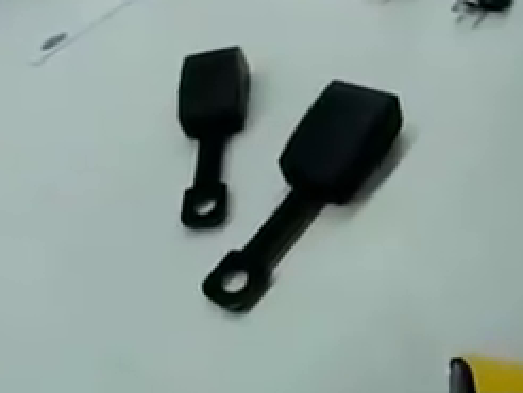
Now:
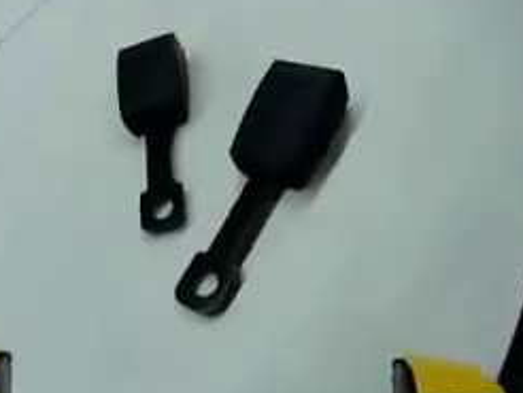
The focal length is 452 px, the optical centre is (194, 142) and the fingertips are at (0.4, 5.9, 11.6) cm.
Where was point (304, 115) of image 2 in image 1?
[355, 133]
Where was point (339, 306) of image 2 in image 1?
[366, 319]
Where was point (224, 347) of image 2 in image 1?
[244, 345]
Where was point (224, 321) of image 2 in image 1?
[250, 319]
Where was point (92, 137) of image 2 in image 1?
[146, 136]
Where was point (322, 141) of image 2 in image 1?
[369, 160]
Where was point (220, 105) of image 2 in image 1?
[275, 117]
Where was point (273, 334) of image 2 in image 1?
[295, 338]
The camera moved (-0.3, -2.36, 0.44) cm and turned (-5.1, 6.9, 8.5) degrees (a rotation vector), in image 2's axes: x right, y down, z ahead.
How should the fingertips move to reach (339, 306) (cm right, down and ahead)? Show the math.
Match in image 1: (366, 319)
Lens distortion: noticeable, but triangulation still works here
Without the rotation = (366, 319) rotated by (5.1, -6.9, -8.5) degrees = (322, 247)
Disparity in y = 247 - 306 = -59 px
Pixels from centre = 247 - 142 = 105 px
Depth = (focal length * move down - pixels from centre * move ahead) / disparity = (452 * (-2.36) - 105 * 0.44) / (-59) = (-1066.72 - 46.2) / (-59) = -1112.92 / (-59) = 18.9 cm
Right of the camera ≈ 6.6 cm
Down from the camera ≈ 7.5 cm
From the fingertips = (right, down, depth) - fingertips = (6.6, 7.5, 18.9) - (0.4, 5.9, 11.6) = (6.2, 1.6, 7.3) cm
Between the fingers? no
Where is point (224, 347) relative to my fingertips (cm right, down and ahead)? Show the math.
Match in image 1: (244, 345)
Lens distortion: noticeable, but triangulation still works here
Without the rotation = (244, 345) rotated by (5.1, -6.9, -8.5) degrees = (214, 292)
Disparity in y = 292 - 347 = -55 px
Pixels from centre = 292 - 142 = 150 px
Depth = (focal length * move down - pixels from centre * move ahead) / disparity = (452 * (-2.36) - 150 * 0.44) / (-55) = (-1066.72 - 66) / (-55) = -1132.72 / (-55) = 20.6 cm
Right of the camera ≈ 1.5 cm
Down from the camera ≈ 10.1 cm
From the fingertips = (right, down, depth) - fingertips = (1.5, 10.1, 20.6) - (0.4, 5.9, 11.6) = (1.1, 4.2, 9.0) cm
Between the fingers? no
